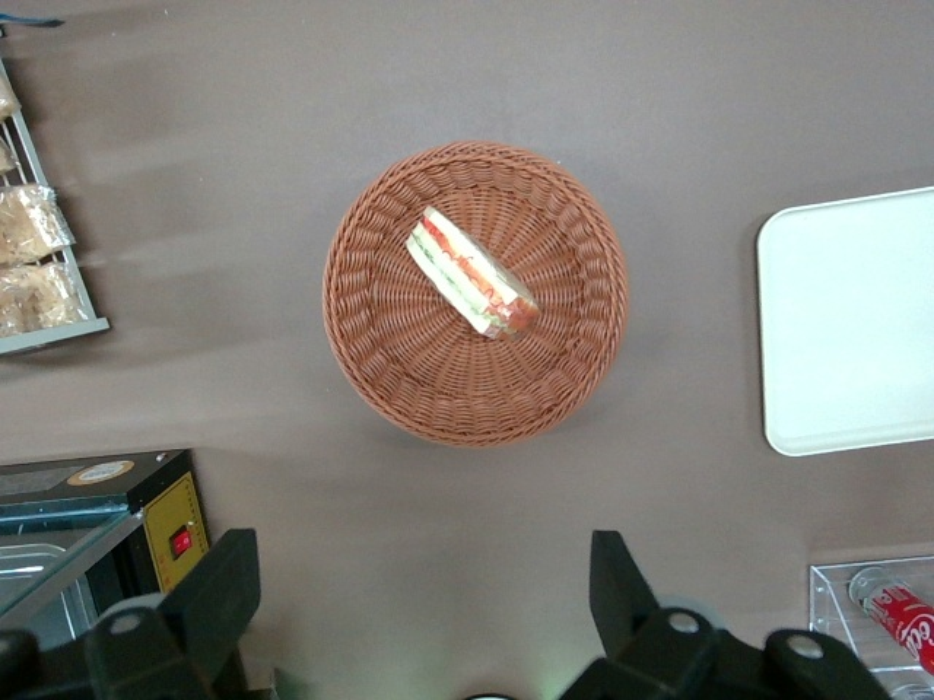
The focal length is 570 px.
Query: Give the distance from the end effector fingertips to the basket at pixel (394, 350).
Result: ~44.5 cm.
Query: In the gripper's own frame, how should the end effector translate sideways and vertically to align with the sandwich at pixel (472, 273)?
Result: Right by 1.5 cm, then up by 7.0 cm.
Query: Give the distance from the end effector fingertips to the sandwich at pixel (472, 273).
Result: ~34.7 cm.
